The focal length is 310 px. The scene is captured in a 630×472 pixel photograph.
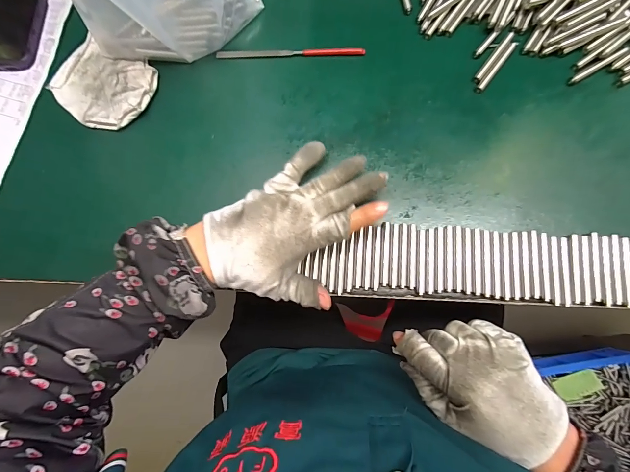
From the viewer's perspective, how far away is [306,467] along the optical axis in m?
0.182

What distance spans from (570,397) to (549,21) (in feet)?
2.934

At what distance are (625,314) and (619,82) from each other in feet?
2.847

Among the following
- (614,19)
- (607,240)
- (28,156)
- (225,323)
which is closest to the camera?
(607,240)

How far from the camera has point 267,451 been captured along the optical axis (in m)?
0.195

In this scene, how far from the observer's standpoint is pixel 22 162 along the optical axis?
352 mm

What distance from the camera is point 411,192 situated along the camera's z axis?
0.298 m

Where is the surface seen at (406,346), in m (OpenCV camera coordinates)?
(0.077, 0.094, 0.265)

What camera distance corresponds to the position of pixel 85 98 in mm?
354

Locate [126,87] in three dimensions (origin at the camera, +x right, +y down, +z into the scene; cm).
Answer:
(-20.1, -15.9, 33.4)

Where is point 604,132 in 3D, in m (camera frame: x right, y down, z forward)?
(0.270, -0.097, 0.292)

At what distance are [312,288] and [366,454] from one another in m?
0.112

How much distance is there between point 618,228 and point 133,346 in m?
0.400

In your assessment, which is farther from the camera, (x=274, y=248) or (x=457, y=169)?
(x=457, y=169)

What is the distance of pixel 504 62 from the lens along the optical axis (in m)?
0.308

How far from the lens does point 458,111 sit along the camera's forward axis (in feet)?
1.008

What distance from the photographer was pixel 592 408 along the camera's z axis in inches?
30.99

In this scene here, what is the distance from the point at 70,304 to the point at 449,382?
0.272m

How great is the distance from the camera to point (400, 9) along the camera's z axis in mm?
333

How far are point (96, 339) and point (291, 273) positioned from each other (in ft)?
0.451

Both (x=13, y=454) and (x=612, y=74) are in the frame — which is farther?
(x=612, y=74)

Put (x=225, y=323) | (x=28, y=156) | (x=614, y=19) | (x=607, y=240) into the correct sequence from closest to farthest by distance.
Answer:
(x=607, y=240), (x=614, y=19), (x=28, y=156), (x=225, y=323)
